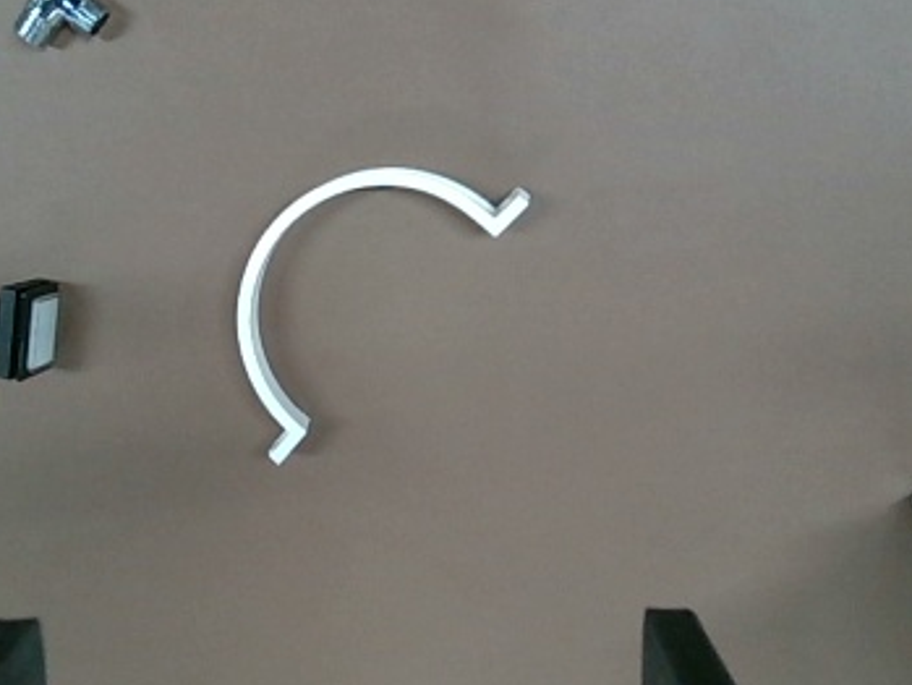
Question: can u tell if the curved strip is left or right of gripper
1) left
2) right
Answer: 2) right

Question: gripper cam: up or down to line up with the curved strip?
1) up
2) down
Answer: 1) up

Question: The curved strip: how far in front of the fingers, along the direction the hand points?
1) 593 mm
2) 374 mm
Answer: 2) 374 mm

